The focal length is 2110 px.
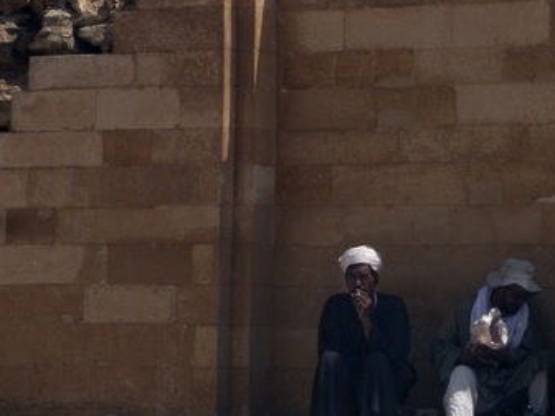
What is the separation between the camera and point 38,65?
15.0 metres

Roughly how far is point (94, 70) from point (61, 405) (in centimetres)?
235

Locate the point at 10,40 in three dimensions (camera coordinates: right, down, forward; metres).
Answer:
(-2.47, -1.55, 19.49)

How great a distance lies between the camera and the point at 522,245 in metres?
14.1

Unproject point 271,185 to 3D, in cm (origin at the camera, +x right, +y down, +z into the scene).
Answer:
(-4, -16, 1471)

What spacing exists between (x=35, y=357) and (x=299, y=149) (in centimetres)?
235

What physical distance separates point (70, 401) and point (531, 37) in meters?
4.04

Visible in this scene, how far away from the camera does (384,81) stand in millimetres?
14469

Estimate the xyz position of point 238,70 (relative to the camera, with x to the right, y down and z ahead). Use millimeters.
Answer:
(-269, -954, 14596)

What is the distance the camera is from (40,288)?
14.8 m

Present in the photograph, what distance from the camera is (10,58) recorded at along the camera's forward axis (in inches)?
768

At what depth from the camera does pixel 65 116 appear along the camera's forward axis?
48.8ft

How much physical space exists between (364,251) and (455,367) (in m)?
1.00

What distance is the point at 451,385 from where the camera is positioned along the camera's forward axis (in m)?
13.4

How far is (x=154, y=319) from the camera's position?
1454 cm

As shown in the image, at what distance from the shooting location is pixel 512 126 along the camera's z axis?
1415 centimetres

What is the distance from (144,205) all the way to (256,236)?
82 centimetres

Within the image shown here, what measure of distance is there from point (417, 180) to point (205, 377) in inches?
77.0
